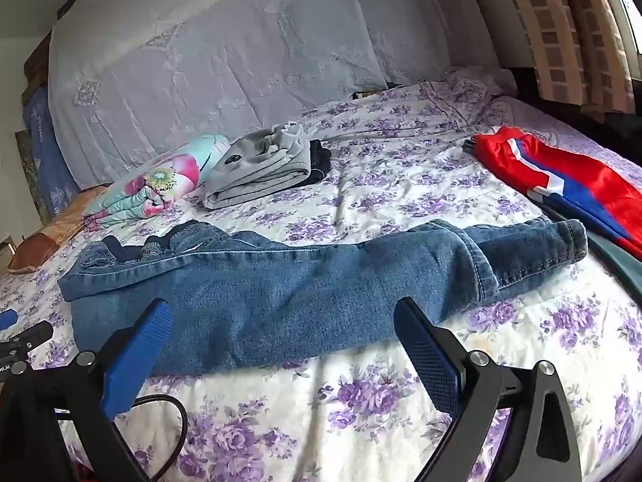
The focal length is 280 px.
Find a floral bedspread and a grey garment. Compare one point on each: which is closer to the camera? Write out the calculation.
Floral bedspread: pixel (348, 424), depth ≈ 13.3 cm
Grey garment: pixel (265, 162), depth ≈ 53.7 cm
Compare the depths: 13.3 < 53.7
Closer to the camera: floral bedspread
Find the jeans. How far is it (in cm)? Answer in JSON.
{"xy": [250, 300], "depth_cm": 22.3}
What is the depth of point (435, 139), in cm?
57.5
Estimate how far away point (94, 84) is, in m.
0.915
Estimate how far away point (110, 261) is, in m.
0.381
